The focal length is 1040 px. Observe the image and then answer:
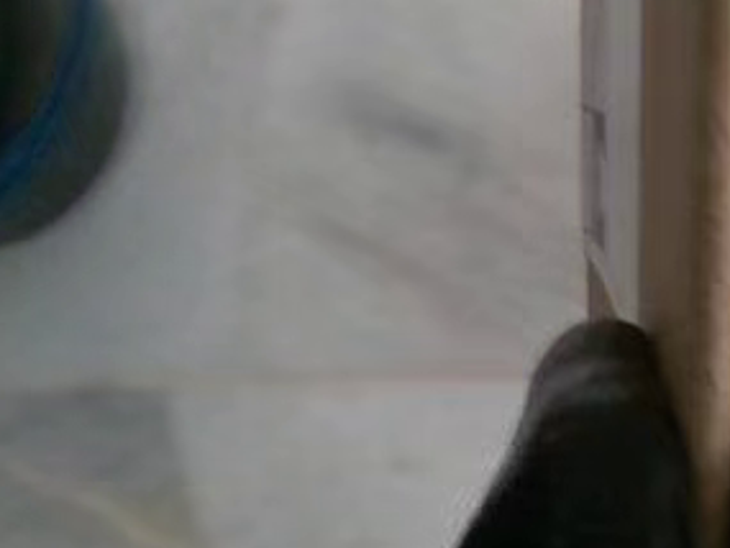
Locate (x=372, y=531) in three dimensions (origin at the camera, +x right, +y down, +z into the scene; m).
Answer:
(0.006, 0.159, 0.648)

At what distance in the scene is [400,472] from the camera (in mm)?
649

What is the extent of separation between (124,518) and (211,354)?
0.112 metres

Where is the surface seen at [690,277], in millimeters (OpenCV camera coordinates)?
(21, 0, 66)

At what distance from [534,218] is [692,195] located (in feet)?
1.958

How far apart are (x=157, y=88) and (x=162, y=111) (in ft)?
0.050

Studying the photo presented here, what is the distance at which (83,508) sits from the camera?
0.670 metres

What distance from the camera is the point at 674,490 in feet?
0.197

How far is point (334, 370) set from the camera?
66.0 cm

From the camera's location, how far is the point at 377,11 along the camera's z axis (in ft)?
2.221

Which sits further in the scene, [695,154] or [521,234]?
[521,234]

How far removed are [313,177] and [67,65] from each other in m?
0.181

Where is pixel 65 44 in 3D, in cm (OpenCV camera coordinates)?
(-14.4, -11.2, 53.6)

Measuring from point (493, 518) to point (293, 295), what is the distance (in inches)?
23.92

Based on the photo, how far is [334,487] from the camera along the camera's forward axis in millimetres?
653

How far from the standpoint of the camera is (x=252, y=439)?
2.171ft

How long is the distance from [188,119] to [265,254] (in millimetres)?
100

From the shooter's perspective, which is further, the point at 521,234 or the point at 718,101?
the point at 521,234

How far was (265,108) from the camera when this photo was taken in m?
0.679

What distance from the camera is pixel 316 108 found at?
26.59 inches
